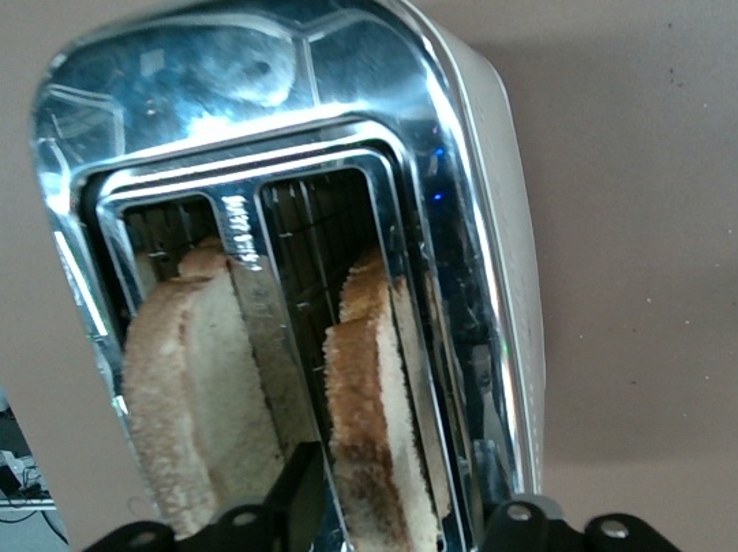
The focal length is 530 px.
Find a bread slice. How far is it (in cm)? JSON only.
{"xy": [202, 434], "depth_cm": 14.4}
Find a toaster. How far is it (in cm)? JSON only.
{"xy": [293, 117], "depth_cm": 14.7}
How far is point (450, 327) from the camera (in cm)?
16.0
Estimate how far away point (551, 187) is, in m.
0.319
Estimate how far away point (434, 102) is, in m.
0.143
